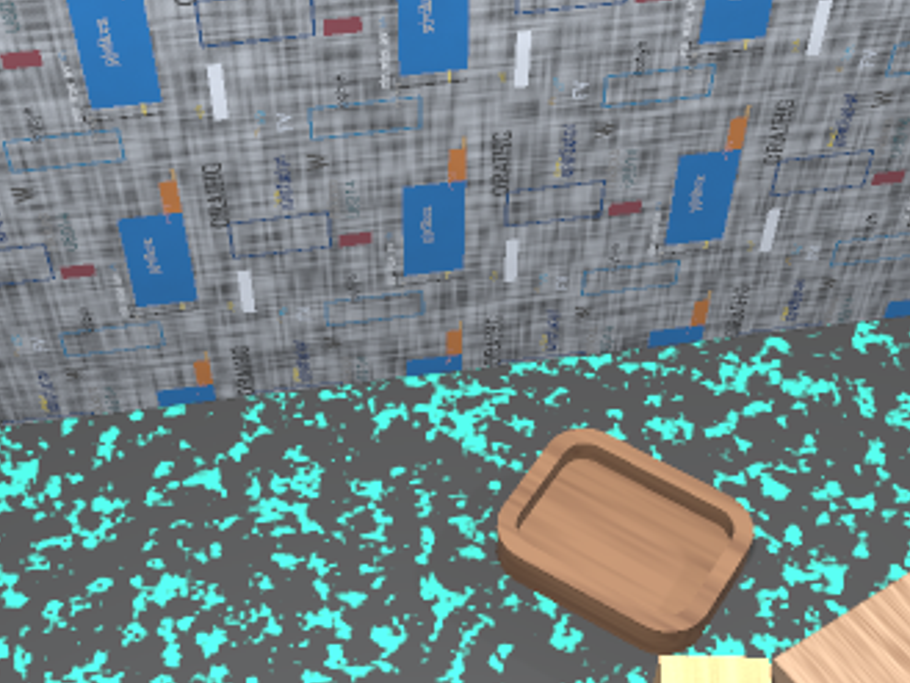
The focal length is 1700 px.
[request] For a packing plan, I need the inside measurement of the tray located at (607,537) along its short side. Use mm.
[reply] 44 mm
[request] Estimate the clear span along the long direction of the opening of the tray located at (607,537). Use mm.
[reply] 60 mm
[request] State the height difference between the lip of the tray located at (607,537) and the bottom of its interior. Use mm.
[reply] 9 mm
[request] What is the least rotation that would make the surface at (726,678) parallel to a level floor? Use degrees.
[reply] 0°
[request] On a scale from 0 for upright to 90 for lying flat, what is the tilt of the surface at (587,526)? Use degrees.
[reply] 90°
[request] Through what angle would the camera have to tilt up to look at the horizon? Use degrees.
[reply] 52°
